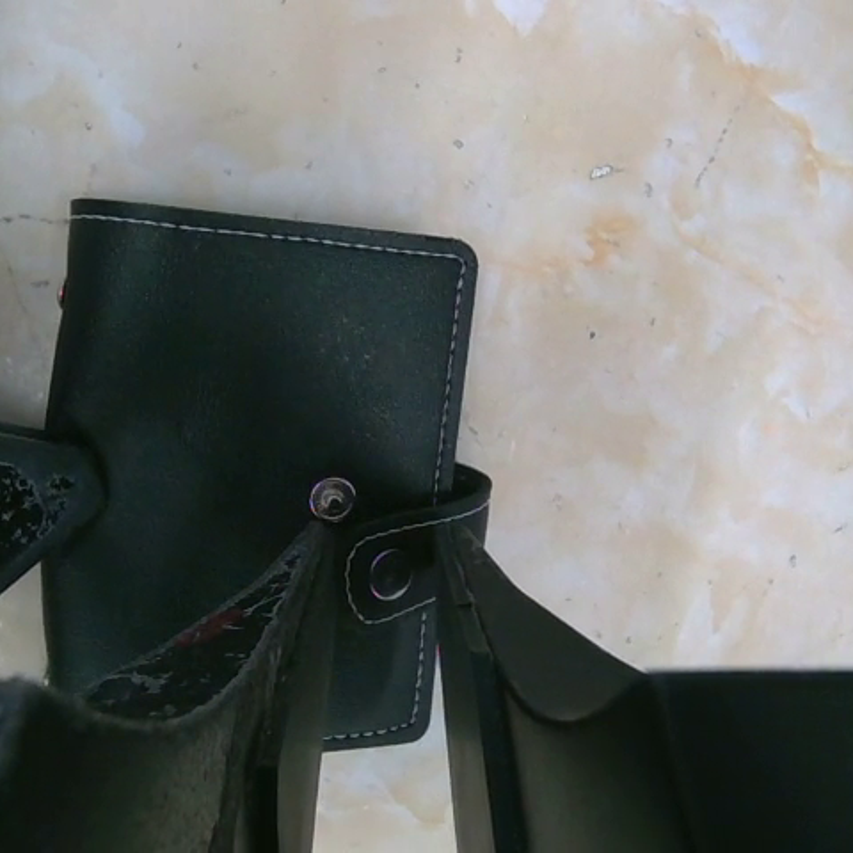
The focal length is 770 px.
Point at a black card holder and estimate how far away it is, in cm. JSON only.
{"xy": [265, 336], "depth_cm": 14.3}
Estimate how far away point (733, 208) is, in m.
0.186
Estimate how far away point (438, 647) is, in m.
0.156
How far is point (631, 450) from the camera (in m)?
0.188
